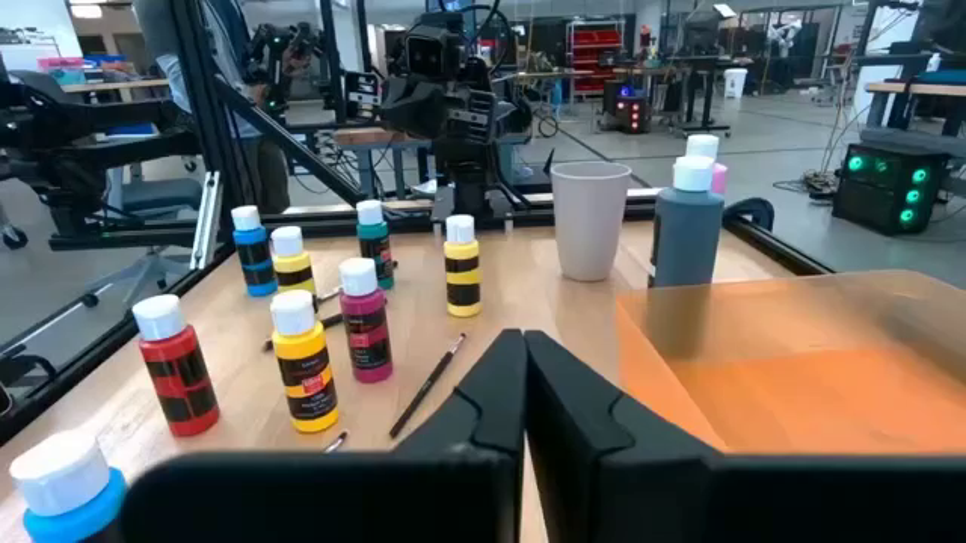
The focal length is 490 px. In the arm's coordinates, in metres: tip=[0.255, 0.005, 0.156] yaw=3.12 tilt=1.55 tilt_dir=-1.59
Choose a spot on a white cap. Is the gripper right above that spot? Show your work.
White cap: pixel (58, 472)
Spot straight below the gripper: below the picture
Offset right in the picture ≈ -0.180 m
Offset up in the picture ≈ 0.052 m
Picture right, in the arm's axes = (cos(yaw), sin(yaw)) = (cos(3.12), sin(3.12)) = (-1.000, 0.022)
Picture up, in the arm's axes = (-sin(yaw), cos(yaw)) = (-0.022, -1.000)
Move = offset right × picture right + offset up × picture up = -0.180 × (-1.000, 0.022) + 0.052 × (-0.022, -1.000) = (0.179, -0.056) m
Goal = tip + move = (0.255, 0.005) + (0.179, -0.056) = (0.434, -0.051) m
Length of the move = √(0.179² + (-0.056)²) = 0.188 m
Lined up (within 0.02 m)? 0.188 ≥ 0.02, so no
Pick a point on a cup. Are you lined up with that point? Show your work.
Cup: pixel (592, 183)
Spot straight below the gripper: below the picture
Offset right in the picture ≈ 0.099 m
Offset up in the picture ≈ 0.401 m
Picture right, in the arm's axes = (cos(yaw), sin(yaw)) = (cos(3.12), sin(3.12)) = (-1.000, 0.022)
Picture up, in the arm's axes = (-sin(yaw), cos(yaw)) = (-0.022, -1.000)
Move = offset right × picture right + offset up × picture up = 0.099 × (-1.000, 0.022) + 0.401 × (-0.022, -1.000) = (-0.108, -0.399) m
Goal = tip + move = (0.255, 0.005) + (-0.108, -0.399) = (0.147, -0.394) m
Length of the move = √((-0.108)² + (-0.399)²) = 0.413 m
Lined up (within 0.02 m)? 0.413 ≥ 0.02, so no
